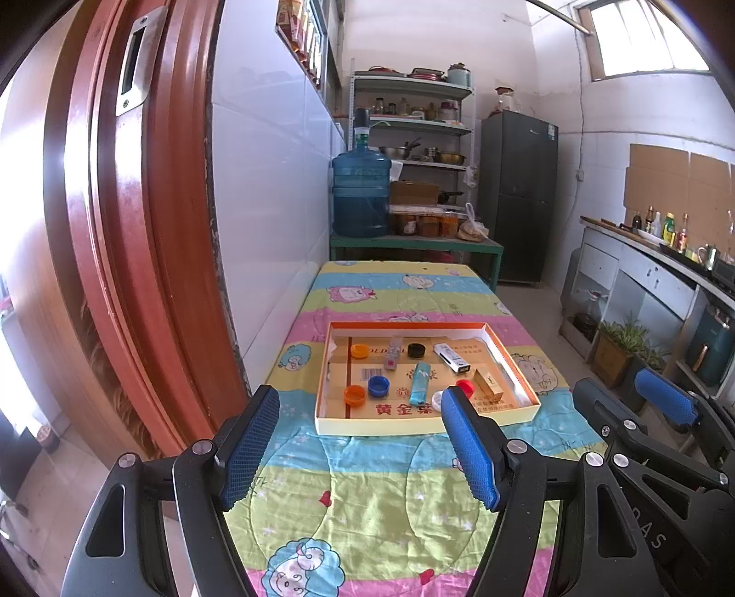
> What distance separates the blue cap located at (x=378, y=385) from the camera? Round it. Say it as you would aloud.
forty centimetres
> Estimate how far from the lens the light blue lighter located at (x=418, y=389) is. Round it. Say it as you would aloud.
thirty-eight centimetres
> How far does the shallow orange-rimmed cardboard tray located at (x=425, y=425) lie from the point of view of this shot? Round it. Say it as you would aloud.
thirty-two centimetres
